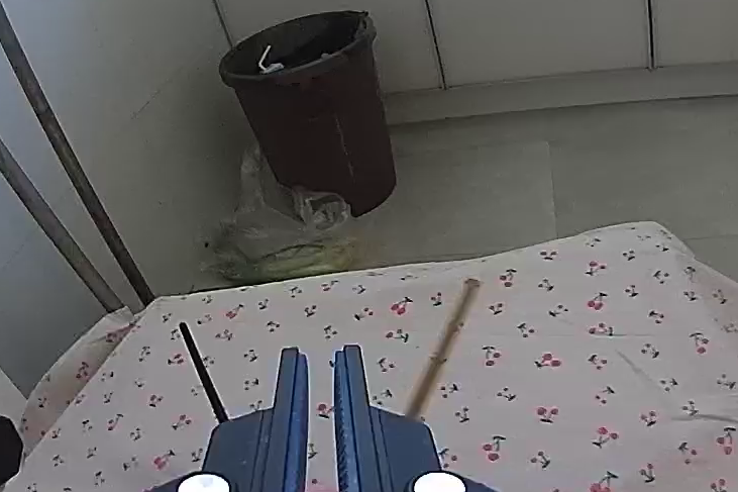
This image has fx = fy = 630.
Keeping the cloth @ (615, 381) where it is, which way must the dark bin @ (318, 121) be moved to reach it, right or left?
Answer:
right
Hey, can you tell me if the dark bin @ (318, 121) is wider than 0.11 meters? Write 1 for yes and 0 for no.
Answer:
1
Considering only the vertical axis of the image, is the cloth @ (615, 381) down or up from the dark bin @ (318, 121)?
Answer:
down
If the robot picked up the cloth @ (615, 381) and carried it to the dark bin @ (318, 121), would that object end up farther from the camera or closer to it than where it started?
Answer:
farther
